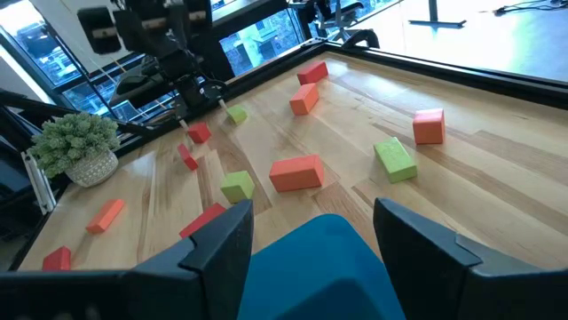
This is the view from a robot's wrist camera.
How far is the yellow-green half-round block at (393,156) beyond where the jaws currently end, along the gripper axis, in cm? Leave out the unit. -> 21.4
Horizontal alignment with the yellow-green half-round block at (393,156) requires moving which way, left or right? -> right
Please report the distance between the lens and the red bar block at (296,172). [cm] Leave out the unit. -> 34.8
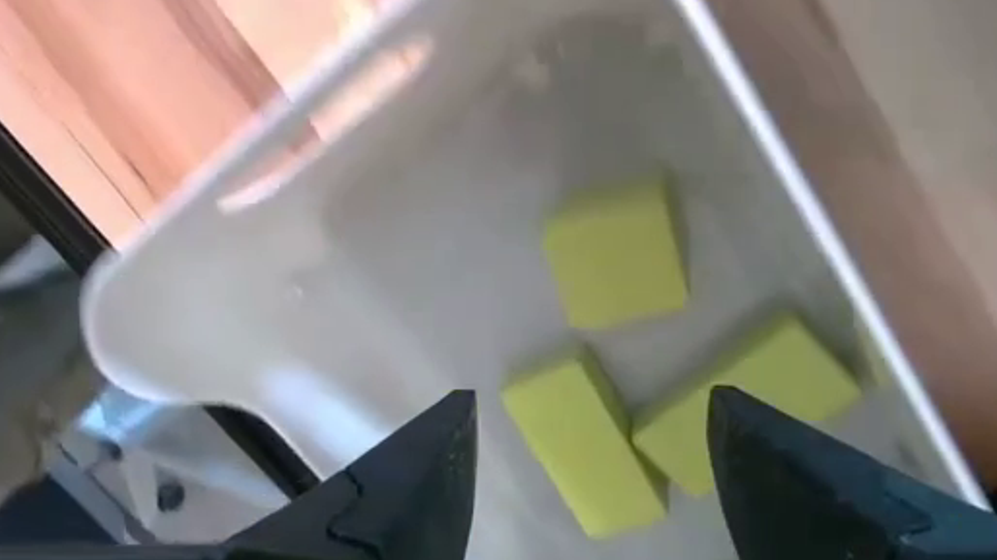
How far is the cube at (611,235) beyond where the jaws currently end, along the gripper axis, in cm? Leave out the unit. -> 6.4
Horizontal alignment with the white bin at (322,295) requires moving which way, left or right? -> left
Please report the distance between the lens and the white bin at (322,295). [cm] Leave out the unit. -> 21.2
